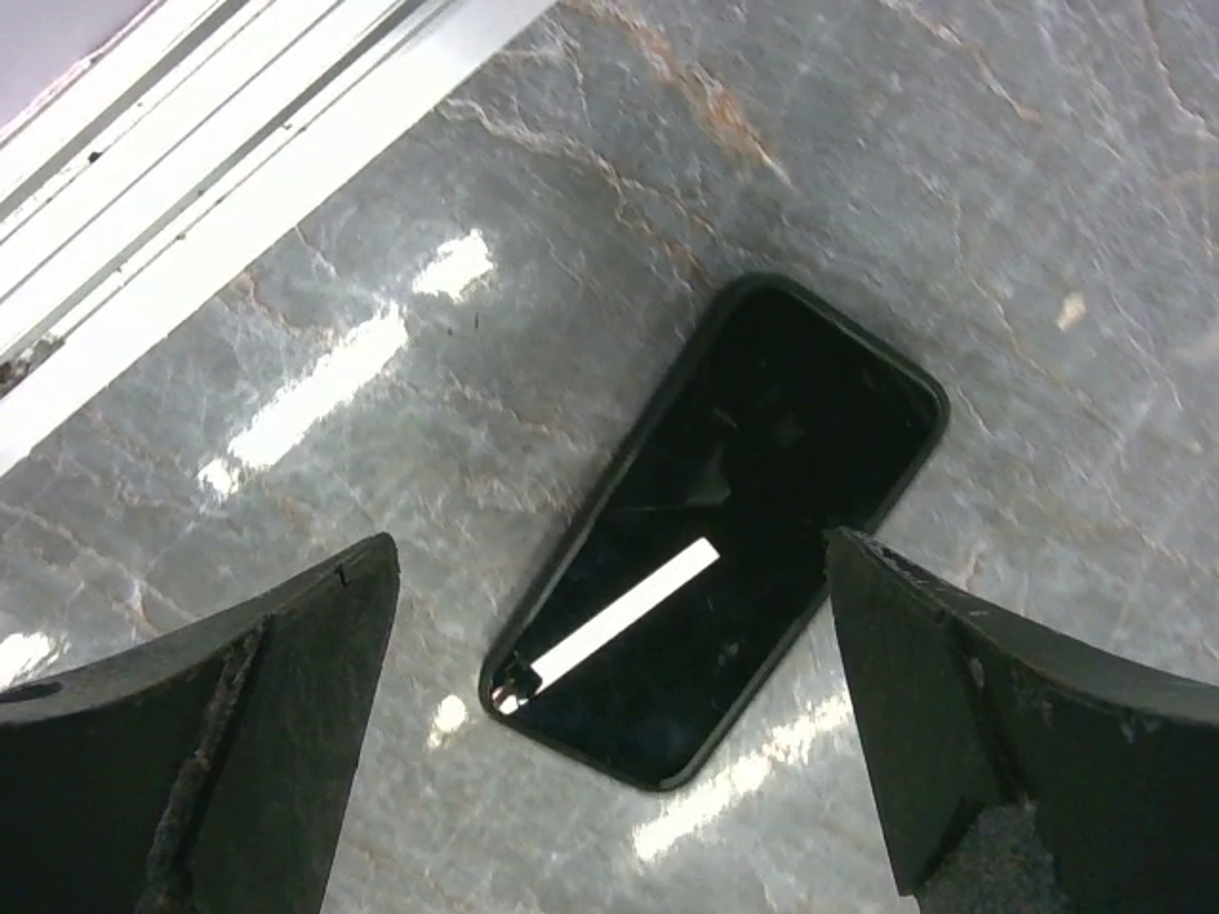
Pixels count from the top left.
Determine whether the phone is wider than 0.13 m.
No
